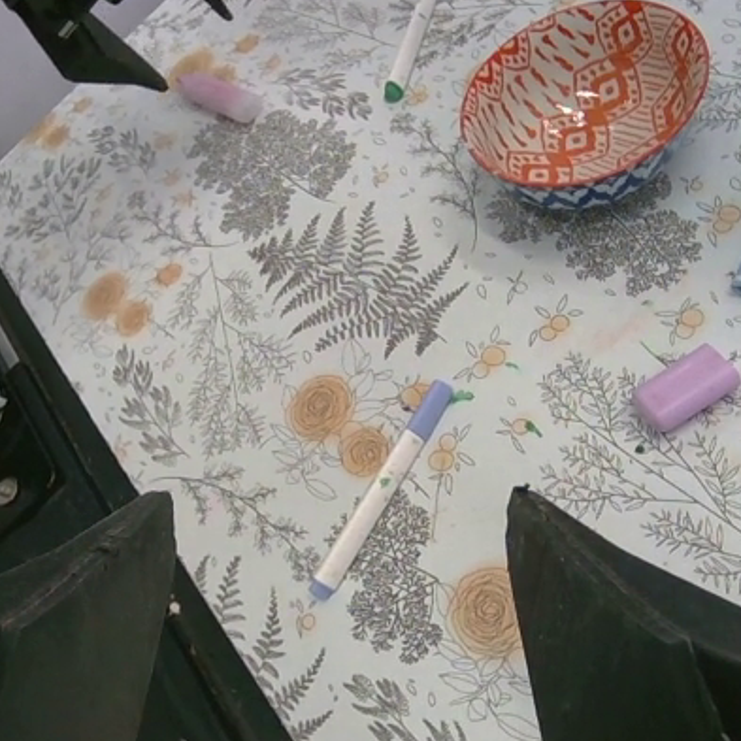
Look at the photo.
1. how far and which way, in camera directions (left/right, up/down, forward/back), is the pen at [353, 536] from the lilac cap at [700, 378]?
0.147 m left, 0.075 m down and 0.049 m forward.
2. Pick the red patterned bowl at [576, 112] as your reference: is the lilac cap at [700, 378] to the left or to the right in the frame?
Right.
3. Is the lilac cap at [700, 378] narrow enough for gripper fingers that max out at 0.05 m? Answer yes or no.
Yes.
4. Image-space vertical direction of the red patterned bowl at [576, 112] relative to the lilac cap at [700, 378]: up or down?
Up.
